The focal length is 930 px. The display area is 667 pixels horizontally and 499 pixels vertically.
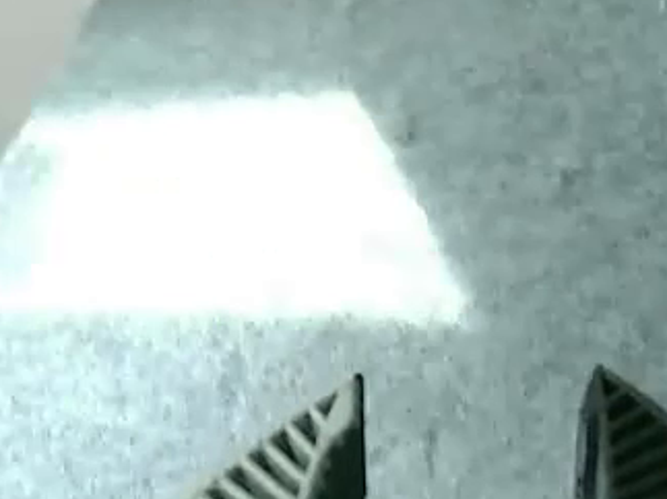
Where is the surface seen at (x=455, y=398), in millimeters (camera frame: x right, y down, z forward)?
(35, 44, 268)

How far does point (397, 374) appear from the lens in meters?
0.281

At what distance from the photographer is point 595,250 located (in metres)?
0.269

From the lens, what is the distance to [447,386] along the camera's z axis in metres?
0.271

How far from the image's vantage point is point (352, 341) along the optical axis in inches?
11.62

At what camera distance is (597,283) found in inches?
10.36

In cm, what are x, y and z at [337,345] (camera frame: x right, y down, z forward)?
(0.1, 3.0, 29.7)

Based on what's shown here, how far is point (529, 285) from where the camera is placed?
0.899ft

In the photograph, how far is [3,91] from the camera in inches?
29.07

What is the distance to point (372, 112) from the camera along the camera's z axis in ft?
1.143

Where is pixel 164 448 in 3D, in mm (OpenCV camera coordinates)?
(-53, 64, 309)

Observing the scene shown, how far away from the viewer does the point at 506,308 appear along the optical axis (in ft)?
0.901
